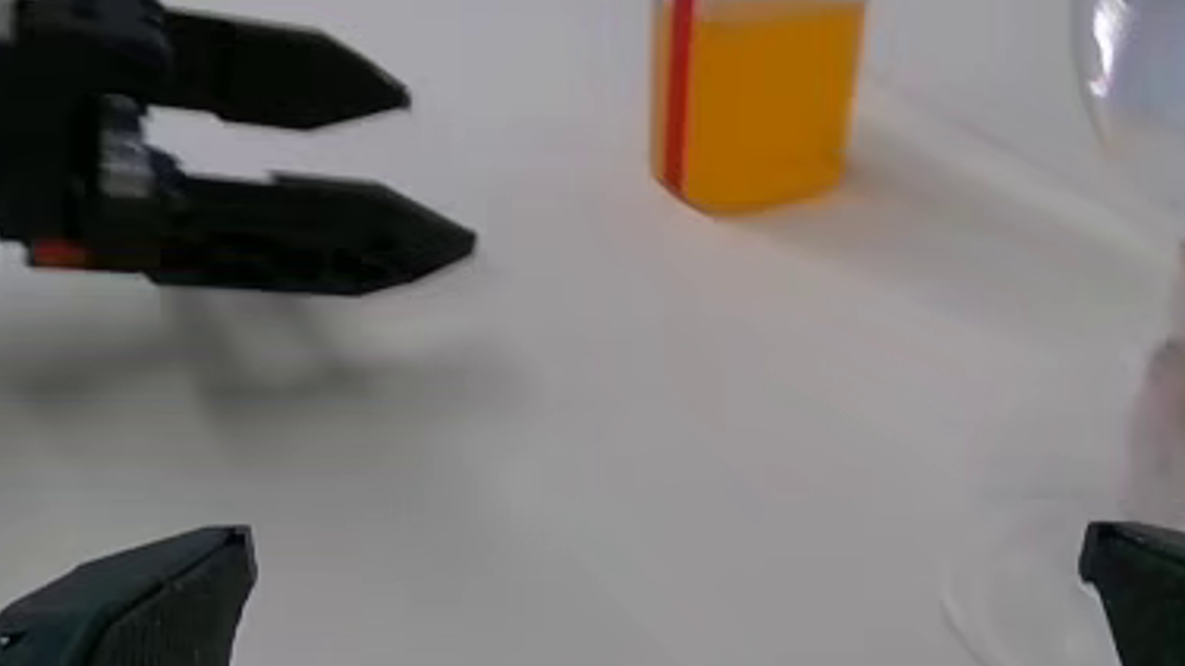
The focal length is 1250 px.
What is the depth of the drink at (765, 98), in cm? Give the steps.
Physical size: about 6.4 cm
Opposite edges: (655, 98), (853, 98)
Size in the image = 853 - 655 = 198 px
Distance from the camera = focal length * physical size / size in the image = 1250 * 6.4 / 198 = 40.4 cm
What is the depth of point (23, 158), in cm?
27.3
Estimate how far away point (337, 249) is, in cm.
30.4
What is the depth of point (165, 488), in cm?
27.0
